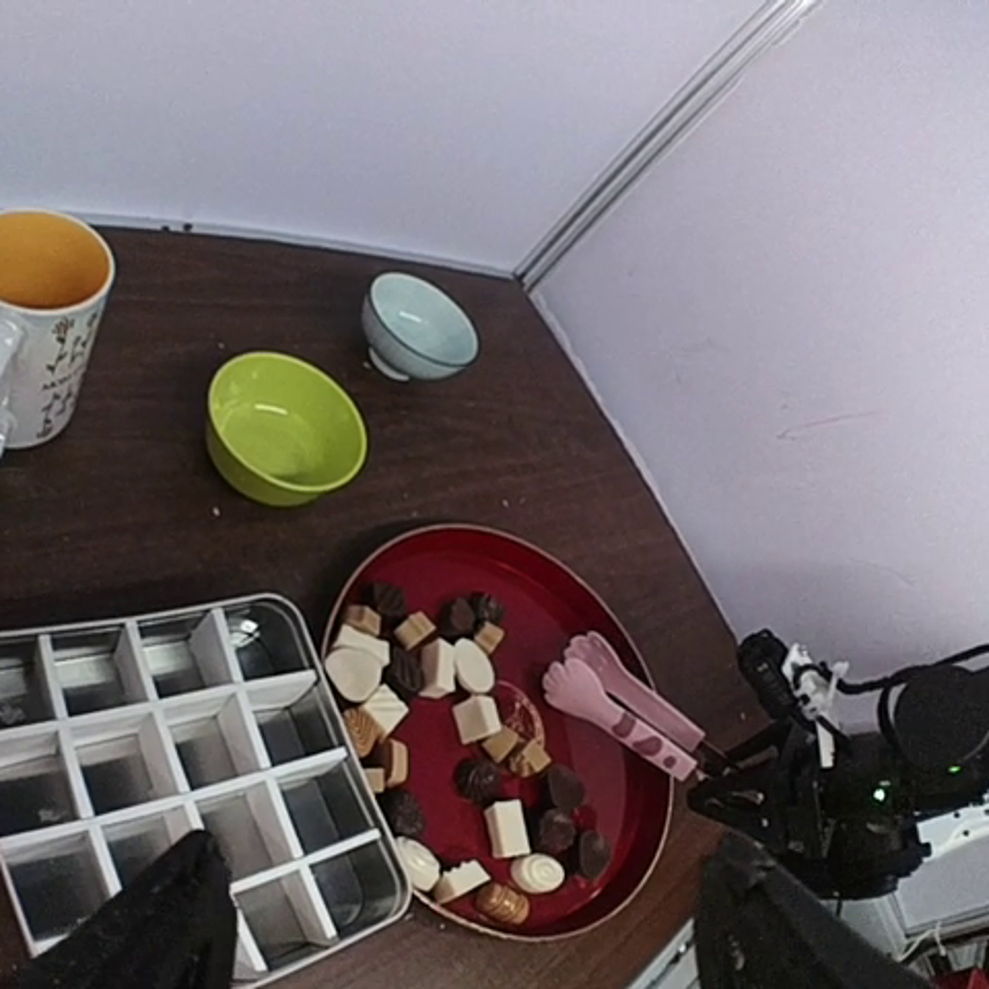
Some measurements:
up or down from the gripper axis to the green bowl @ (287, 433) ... Down
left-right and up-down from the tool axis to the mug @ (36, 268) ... Left 9.8 inches; up 3.1 inches
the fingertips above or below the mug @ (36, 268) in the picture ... Below
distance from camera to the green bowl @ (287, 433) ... 19.2 inches
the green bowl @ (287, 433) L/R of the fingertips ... Left
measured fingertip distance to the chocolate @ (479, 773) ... 13.5 inches
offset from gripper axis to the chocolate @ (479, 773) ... Right 0.4 inches; down 9.2 inches
